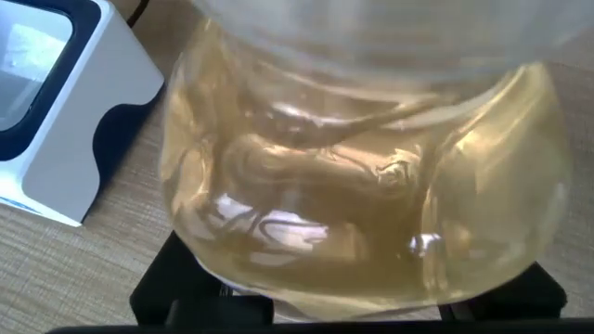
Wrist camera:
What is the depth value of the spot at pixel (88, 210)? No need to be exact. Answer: 168 mm
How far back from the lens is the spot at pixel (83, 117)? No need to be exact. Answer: 147 mm
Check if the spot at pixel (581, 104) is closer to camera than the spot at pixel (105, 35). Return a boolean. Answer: false
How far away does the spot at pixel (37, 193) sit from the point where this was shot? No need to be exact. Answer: 135 mm
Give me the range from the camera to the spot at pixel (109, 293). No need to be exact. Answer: 159 mm
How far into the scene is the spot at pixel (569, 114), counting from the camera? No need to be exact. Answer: 211 mm
